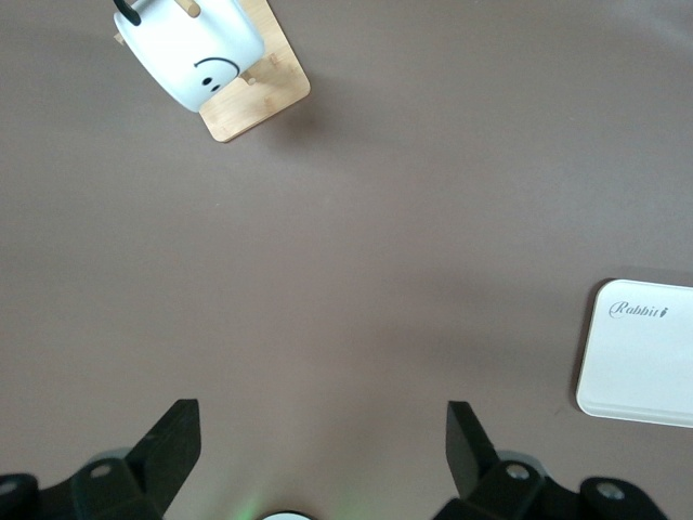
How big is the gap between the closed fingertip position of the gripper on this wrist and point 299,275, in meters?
0.487

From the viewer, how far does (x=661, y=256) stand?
0.629m

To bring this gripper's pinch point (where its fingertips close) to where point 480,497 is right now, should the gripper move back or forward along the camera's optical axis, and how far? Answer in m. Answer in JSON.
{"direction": "back", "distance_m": 0.067}

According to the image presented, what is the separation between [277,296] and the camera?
2.131ft

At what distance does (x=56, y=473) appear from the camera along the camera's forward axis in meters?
0.700

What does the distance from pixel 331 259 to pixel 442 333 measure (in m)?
0.206

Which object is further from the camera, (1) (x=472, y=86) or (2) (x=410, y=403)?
(2) (x=410, y=403)

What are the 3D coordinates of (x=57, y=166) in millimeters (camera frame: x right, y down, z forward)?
(-441, -149, 628)

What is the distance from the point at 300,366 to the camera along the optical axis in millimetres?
665

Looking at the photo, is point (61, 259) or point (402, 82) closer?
point (402, 82)

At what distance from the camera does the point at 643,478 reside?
2.232 ft

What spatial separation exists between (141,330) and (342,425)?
1.164 ft

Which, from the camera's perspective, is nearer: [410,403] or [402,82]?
[402,82]

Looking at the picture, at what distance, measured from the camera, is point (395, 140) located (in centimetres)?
61.3

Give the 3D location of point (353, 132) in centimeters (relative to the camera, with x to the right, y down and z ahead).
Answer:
(0.5, -19.3, 61.3)

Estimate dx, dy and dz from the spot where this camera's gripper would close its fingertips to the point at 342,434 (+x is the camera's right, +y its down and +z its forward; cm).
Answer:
(-0.1, 21.4, 51.6)

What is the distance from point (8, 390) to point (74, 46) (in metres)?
0.552

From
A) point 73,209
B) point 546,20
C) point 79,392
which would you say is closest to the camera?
point 546,20

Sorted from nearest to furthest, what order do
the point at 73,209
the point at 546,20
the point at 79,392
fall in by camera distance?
the point at 546,20, the point at 73,209, the point at 79,392

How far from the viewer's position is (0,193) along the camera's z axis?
635mm

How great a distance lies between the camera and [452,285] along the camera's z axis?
642 millimetres

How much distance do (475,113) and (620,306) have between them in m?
0.367

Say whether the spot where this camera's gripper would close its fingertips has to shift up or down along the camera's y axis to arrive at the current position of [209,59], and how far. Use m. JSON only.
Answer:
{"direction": "up", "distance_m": 0.221}

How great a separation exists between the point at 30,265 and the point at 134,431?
0.311 m

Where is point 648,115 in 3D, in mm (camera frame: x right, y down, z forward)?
(431, -216, 601)

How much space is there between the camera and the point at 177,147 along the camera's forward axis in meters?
0.621

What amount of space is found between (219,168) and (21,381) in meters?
0.480
